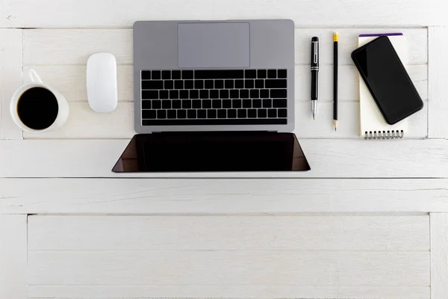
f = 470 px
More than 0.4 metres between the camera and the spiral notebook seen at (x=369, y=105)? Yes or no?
Yes
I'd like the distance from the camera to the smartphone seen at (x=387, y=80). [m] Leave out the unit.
0.886
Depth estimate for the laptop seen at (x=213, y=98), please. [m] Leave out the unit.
0.880
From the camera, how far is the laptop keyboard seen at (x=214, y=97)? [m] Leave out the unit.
0.880
